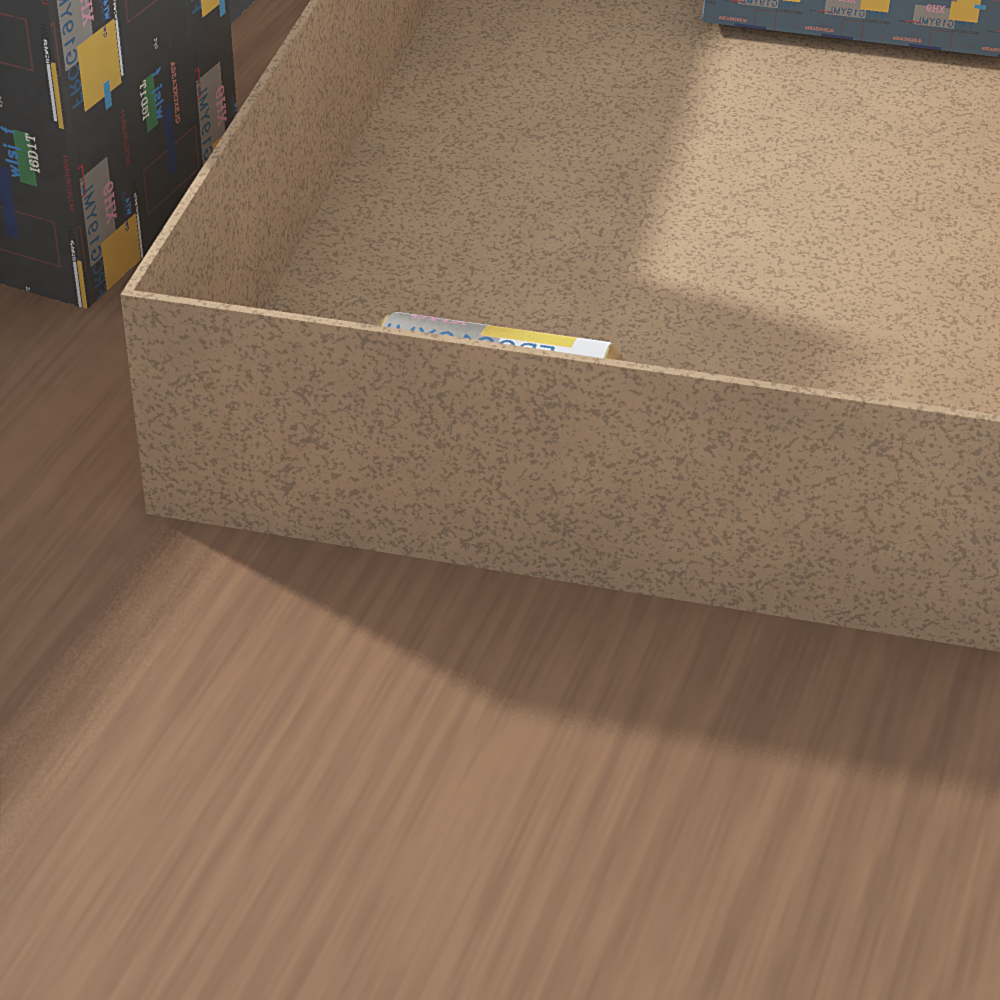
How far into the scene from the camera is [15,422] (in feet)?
3.311

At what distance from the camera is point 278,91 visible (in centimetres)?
104.6

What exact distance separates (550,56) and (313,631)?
1.717ft

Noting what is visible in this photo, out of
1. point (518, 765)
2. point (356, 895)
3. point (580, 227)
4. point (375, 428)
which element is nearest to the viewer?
point (356, 895)

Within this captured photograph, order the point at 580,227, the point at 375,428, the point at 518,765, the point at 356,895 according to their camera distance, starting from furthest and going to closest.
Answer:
the point at 580,227 → the point at 375,428 → the point at 518,765 → the point at 356,895

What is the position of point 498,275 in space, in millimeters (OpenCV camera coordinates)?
(-1, -118, 1108)

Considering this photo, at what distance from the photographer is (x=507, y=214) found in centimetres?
115.4

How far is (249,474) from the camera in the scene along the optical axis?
930 millimetres

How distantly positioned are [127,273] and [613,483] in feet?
1.140

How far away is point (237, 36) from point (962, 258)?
0.478 metres

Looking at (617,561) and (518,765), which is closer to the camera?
(518,765)

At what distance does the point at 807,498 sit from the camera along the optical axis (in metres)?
0.870

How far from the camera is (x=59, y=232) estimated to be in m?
1.057

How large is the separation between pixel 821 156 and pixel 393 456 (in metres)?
0.419

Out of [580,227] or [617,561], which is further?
[580,227]

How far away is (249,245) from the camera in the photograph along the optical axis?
1.037m

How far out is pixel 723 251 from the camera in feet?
3.704

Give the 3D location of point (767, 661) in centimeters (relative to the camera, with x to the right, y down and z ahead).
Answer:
(11.3, 6.8, 89.2)

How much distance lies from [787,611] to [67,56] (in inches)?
16.84

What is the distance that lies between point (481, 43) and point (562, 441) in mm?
499

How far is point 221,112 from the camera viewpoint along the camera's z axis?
1.153 m

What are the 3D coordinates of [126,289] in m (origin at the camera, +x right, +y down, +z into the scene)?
(-0.157, -0.088, 0.885)
